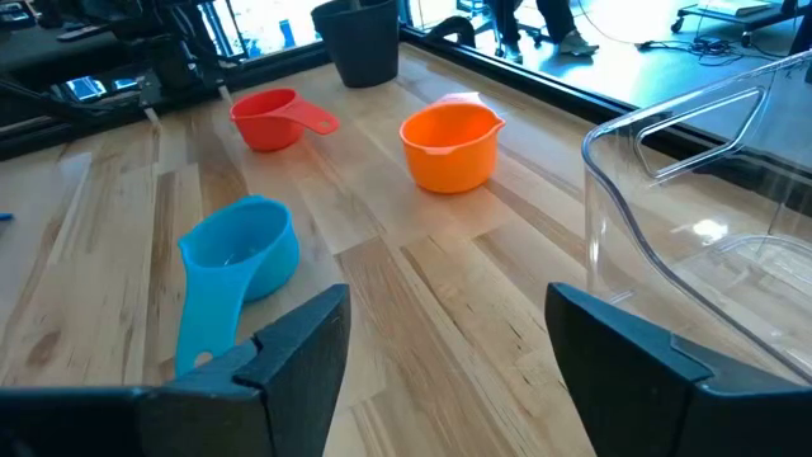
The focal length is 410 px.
Between saying the blue cup at x=241, y=245 is on the photo's right and saying it is on the photo's left, which is accurate, the first or the second?
(A) the first
(B) the second
B
If the orange cup at x=449, y=132 is dragged toward the blue cup at x=241, y=245, which side of the orange cup at x=449, y=132 leads, left or right?
(A) left
(B) right
A
